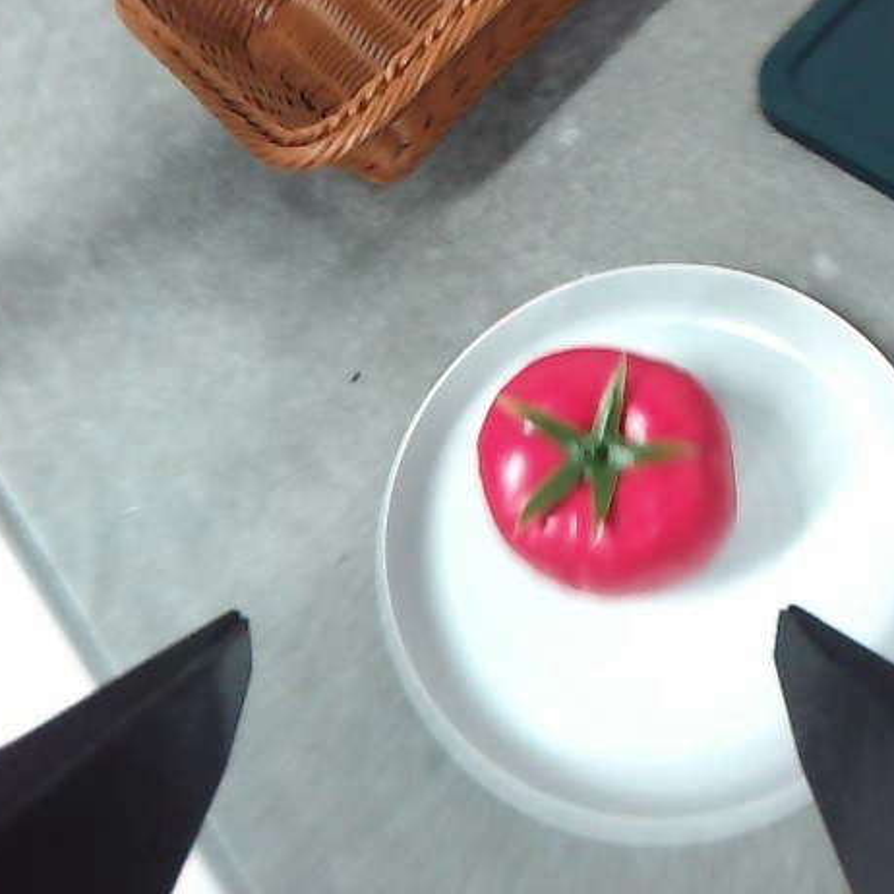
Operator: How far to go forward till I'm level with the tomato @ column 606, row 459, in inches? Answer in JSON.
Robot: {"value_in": 5}
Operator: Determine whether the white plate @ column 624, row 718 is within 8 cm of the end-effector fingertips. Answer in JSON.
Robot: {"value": false}
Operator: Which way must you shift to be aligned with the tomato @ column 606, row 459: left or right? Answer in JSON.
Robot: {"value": "right"}
